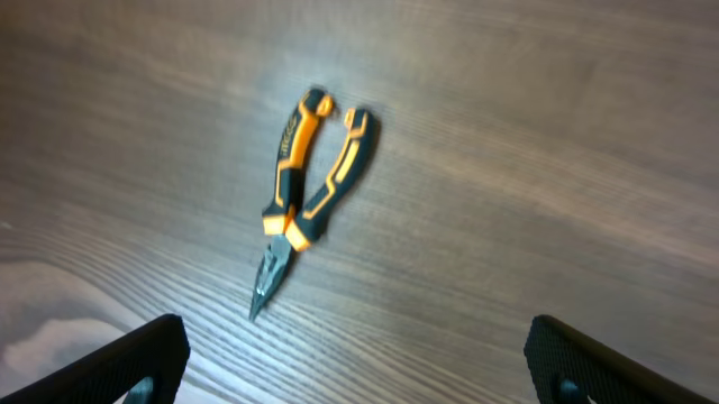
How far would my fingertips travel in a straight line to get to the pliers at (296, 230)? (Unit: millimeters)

~153 mm.

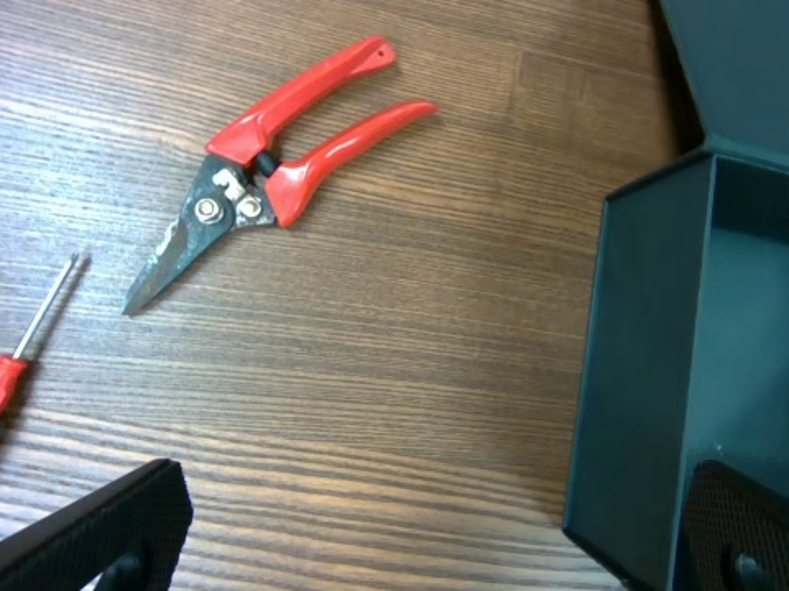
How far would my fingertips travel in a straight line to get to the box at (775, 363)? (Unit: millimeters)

~286 mm.

